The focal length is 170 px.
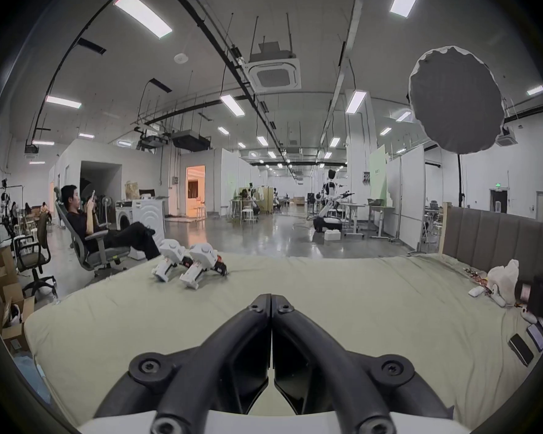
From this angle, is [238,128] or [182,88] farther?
[238,128]

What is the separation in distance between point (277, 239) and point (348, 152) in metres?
4.247

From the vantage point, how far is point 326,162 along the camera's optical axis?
277.41 inches

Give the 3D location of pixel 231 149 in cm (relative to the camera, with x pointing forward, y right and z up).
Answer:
(766.2, -187.3, 318.3)

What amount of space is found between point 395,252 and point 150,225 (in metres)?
3.810

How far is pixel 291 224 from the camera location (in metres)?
5.296

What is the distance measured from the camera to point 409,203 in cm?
250.9

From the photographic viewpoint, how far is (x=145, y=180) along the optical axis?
592.9 cm

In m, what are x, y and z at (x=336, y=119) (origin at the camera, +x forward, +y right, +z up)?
(5.902, 2.574, 3.890)

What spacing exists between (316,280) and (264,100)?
7.118 metres

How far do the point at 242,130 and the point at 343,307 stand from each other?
8.088 m

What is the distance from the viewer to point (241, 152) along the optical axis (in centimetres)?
787.7

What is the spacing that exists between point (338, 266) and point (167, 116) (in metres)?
6.268

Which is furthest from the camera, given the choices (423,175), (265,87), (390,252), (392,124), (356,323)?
(392,124)

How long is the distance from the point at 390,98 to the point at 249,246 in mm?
7104

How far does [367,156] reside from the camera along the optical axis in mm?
5180

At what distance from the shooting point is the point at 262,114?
5719 millimetres

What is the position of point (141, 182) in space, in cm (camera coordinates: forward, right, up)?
(574.1, -530.5, 144.7)

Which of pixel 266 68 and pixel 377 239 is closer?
pixel 266 68

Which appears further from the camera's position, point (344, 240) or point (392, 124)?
point (392, 124)

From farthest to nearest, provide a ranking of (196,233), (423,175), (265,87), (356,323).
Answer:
(196,233) → (265,87) → (423,175) → (356,323)

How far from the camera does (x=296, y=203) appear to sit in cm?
715.2

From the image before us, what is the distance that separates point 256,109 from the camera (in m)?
4.605
